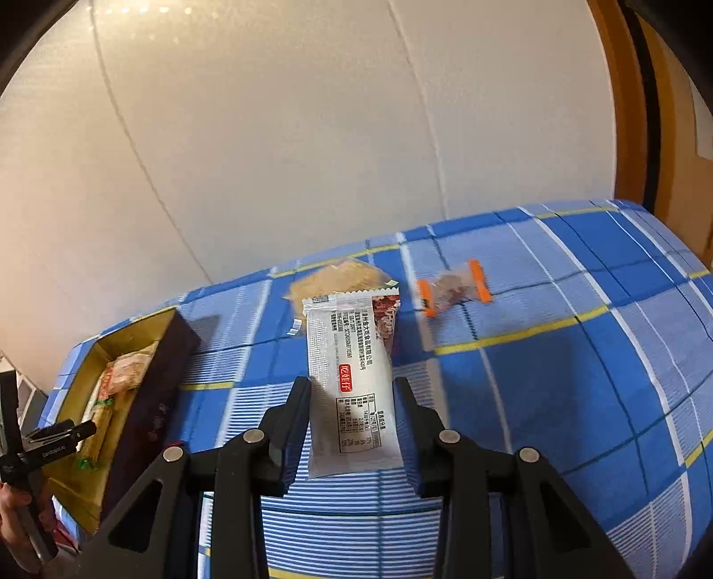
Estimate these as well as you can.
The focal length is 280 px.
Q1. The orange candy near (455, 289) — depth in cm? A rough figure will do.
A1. Around 21cm

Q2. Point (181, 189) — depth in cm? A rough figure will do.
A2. Around 32cm

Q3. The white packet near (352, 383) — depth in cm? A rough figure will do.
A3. Around 12cm

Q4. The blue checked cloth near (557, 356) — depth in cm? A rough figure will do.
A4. Around 15cm

